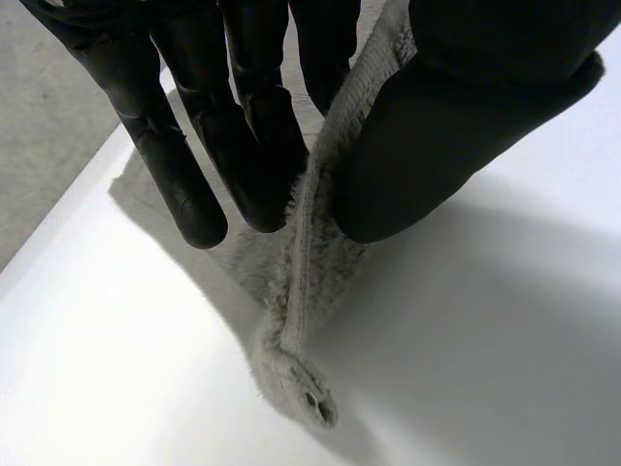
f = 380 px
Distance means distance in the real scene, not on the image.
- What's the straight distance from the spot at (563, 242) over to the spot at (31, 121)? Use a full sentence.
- Between the spot at (563, 242) and the spot at (31, 121), the distance is 69.2 centimeters.
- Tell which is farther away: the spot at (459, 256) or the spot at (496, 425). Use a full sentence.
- Comparing how far the spot at (459, 256) and the spot at (496, 425) are from the camera, the farther is the spot at (459, 256).
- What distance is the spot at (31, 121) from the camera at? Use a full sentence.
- In this image, the depth of the spot at (31, 121) is roughly 57.0 centimeters.
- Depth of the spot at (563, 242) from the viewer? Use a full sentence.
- The image puts the spot at (563, 242) at a depth of 22.2 centimeters.
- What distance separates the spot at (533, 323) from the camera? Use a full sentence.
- The spot at (533, 323) has a depth from the camera of 20.3 centimeters.
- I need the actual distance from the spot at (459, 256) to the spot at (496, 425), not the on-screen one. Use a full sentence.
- The segment joining the spot at (459, 256) and the spot at (496, 425) has a length of 9.6 centimeters.
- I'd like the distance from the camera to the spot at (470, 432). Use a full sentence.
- The distance from the camera to the spot at (470, 432) is 18.7 centimeters.
